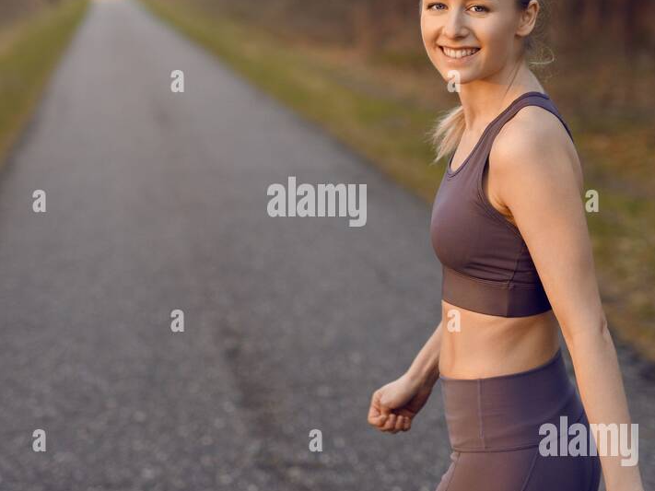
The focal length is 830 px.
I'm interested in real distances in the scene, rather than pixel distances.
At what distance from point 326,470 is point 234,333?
6.70 feet

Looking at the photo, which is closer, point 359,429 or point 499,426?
point 499,426

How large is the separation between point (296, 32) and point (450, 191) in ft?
112

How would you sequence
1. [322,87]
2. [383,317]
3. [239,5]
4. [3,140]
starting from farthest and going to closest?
[239,5] → [322,87] → [3,140] → [383,317]

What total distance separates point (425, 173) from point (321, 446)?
6805 millimetres

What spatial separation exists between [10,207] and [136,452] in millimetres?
6101

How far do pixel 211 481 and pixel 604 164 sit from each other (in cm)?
885

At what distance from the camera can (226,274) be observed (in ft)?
24.6

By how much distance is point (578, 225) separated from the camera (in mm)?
1715

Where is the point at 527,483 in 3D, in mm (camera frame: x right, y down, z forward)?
(454, 539, 1894)

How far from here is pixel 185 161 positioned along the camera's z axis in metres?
12.4

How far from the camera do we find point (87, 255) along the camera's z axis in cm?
812

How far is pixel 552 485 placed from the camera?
6.26ft

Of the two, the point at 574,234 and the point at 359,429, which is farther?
the point at 359,429

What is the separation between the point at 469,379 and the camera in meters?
1.98

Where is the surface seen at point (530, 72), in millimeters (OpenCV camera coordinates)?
(477, -408, 1966)

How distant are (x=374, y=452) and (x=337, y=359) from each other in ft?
4.09

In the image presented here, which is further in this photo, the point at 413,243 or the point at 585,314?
the point at 413,243

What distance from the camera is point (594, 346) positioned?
5.69ft

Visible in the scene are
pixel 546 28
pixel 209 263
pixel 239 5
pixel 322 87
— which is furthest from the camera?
pixel 239 5

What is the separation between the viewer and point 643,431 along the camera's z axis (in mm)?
4625

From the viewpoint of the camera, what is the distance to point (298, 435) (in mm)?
4698

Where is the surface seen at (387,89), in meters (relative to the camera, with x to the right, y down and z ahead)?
(1.36, -3.53, 18.89)
